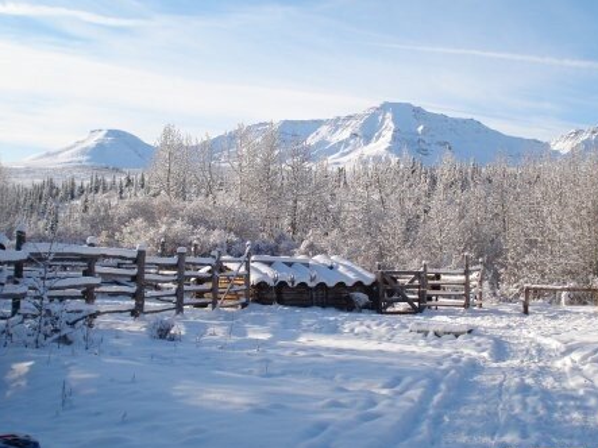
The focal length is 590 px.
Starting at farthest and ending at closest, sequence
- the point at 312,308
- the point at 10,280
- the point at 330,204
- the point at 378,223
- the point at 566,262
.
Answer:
the point at 330,204 > the point at 378,223 > the point at 566,262 > the point at 312,308 > the point at 10,280

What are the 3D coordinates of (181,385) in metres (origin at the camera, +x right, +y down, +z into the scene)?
(-1.29, 1.78, 6.70)

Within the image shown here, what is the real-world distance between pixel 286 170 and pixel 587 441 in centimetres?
4875

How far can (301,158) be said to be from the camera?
53495 mm

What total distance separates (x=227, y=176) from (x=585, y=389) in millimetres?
59408

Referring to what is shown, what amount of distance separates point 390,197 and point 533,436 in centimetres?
4826

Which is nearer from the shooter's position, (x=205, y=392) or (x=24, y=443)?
(x=24, y=443)

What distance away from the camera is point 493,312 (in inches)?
859

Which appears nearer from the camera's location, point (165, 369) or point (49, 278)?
point (165, 369)

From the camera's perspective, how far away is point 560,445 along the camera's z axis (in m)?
5.42

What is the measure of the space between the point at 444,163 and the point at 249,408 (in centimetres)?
6356

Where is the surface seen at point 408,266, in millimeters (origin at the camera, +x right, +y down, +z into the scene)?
(8162, 3168, 43865)

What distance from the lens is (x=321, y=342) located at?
11.7 m

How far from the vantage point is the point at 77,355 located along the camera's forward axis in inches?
312

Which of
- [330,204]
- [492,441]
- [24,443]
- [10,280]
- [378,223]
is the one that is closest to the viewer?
[24,443]

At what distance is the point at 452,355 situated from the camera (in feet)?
34.6

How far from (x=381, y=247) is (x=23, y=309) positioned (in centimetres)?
3951

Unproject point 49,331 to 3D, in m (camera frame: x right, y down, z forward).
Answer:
(-3.56, 1.53, 8.72)

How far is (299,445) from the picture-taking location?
16.3 feet

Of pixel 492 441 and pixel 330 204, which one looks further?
pixel 330 204

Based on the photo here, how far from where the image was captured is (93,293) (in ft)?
38.0

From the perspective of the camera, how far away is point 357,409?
6236mm

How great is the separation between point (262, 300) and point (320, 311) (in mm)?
1970
